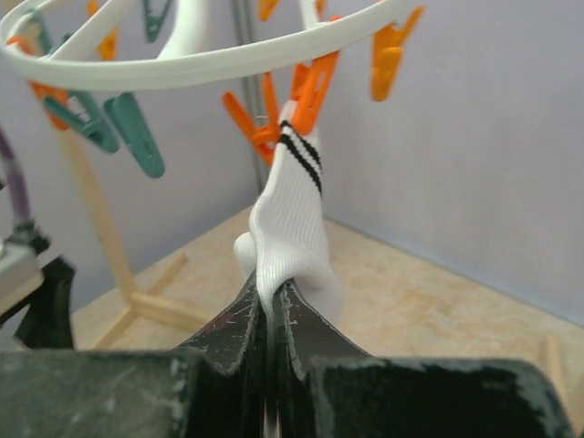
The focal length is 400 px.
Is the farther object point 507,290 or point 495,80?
point 507,290

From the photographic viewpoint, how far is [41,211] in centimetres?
62.0

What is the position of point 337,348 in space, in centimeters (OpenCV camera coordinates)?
(0.9, 2.5, 7.7)

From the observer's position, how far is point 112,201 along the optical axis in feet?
2.31

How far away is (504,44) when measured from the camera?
0.50 m

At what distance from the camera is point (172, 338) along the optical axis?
1.944ft

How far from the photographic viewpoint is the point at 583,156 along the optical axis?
491mm

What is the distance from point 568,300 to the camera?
57.9cm

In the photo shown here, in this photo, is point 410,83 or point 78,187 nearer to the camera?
point 78,187

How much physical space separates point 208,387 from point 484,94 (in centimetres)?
59.7

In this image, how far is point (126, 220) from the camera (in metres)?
0.74

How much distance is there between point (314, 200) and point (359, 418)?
114 mm

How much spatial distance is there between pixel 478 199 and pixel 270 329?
58.9 centimetres

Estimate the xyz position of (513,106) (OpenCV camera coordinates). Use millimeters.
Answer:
(289, -148, 520)

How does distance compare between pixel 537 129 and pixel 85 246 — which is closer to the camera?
pixel 537 129

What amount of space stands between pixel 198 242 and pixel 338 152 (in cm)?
33.0

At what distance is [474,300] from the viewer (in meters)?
0.62
